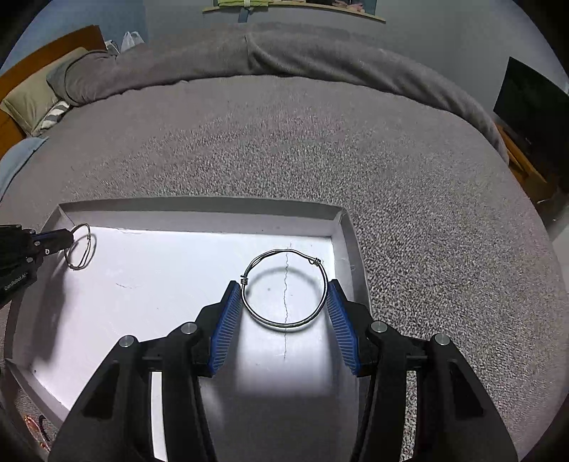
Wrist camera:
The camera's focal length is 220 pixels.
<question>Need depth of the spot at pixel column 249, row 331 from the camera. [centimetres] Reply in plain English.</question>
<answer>The distance between the lens and the spot at pixel column 249, row 331 is 12.3 centimetres.</answer>
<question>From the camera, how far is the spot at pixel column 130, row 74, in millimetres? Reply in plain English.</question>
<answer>Looking through the camera, the spot at pixel column 130, row 74 is about 457 millimetres away.</answer>
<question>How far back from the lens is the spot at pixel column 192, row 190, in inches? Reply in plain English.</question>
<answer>The spot at pixel column 192, row 190 is at a depth of 7.8 inches.</answer>
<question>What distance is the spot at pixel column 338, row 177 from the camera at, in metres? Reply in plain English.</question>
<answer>The z-distance from the camera to the spot at pixel column 338, row 177 is 0.210 metres.</answer>
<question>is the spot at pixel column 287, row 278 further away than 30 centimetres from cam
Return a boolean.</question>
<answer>false</answer>
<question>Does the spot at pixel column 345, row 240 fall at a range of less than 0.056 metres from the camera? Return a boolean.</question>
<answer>false</answer>
